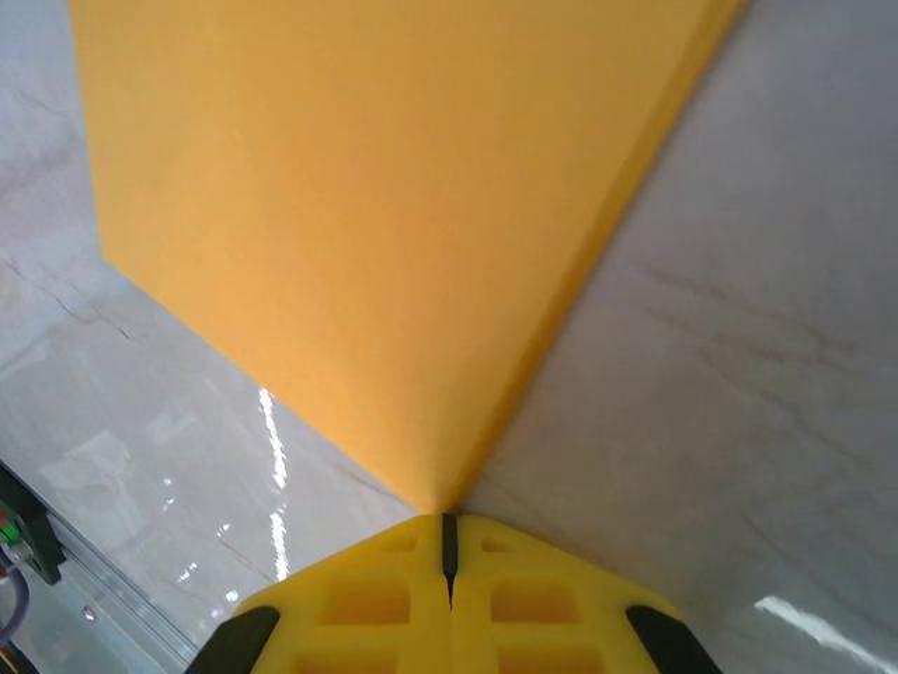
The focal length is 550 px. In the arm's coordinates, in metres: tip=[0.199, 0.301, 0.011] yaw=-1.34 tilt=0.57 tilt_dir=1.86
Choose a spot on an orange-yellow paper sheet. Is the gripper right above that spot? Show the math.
Orange-yellow paper sheet: pixel (372, 195)
Spot straight below the gripper: (459, 536)
Gap right in the picture ≈ -0.012 m
Gap up in the picture ≈ 0.058 m
Picture right, in the arm's axes = (cos(yaw), sin(yaw)) = (cos(-1.34), sin(-1.34)) = (0.229, -0.973)
Picture up, in the arm's axes = (-sin(yaw), cos(yaw)) = (0.973, 0.229)
Move = gap right × picture right + gap up × picture up = -0.012 × (0.229, -0.973) + 0.058 × (0.973, 0.229) = (0.054, 0.025) m
Target = tip + move = (0.199, 0.301) + (0.054, 0.025) = (0.253, 0.326) m
Distance to move = √(0.054² + 0.025²) = 0.060 m
Lined up (within 0.02 m)? 0.060 ≥ 0.02, so no
